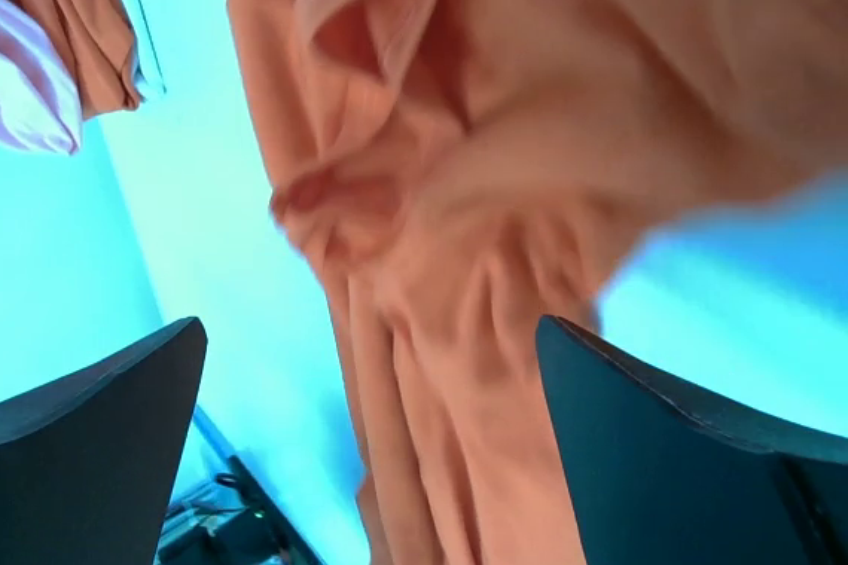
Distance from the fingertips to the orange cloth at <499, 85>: 8.1 centimeters.
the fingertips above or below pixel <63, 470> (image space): Above.
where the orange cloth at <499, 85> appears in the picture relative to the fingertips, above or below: Above.
